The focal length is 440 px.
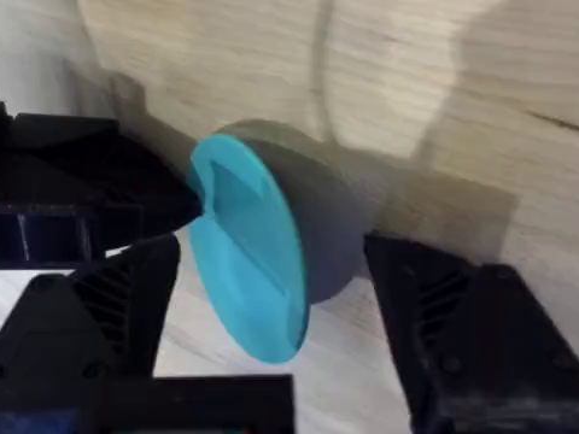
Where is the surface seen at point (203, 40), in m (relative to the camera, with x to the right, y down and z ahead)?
(-0.040, -0.082, 0.201)

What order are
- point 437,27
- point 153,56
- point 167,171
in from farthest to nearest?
point 167,171, point 153,56, point 437,27

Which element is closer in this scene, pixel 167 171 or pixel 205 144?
pixel 205 144

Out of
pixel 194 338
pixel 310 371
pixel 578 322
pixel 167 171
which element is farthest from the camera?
pixel 194 338

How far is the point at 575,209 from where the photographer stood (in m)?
0.165

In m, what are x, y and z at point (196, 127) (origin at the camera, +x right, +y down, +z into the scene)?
(-0.049, -0.047, 0.229)

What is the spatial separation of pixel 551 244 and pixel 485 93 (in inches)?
2.56

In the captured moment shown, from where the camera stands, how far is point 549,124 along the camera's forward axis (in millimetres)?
156

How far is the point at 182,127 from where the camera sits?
23.3 cm

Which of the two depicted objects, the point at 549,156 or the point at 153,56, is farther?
the point at 153,56

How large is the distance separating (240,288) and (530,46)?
0.171 meters

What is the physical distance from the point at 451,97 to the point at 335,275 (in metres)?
0.108

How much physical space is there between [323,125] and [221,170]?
56 mm

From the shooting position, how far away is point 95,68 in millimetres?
241

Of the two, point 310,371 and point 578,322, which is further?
point 310,371

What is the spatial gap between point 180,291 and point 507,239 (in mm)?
212

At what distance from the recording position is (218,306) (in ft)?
0.850

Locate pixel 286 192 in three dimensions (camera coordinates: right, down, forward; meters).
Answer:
(-0.002, -0.013, 0.223)

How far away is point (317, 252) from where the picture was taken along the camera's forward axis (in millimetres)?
232

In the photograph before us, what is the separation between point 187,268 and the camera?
29.2 cm

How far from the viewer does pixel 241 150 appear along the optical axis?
18.4 centimetres

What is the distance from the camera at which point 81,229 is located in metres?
0.188

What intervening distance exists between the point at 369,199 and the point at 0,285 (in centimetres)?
44.2
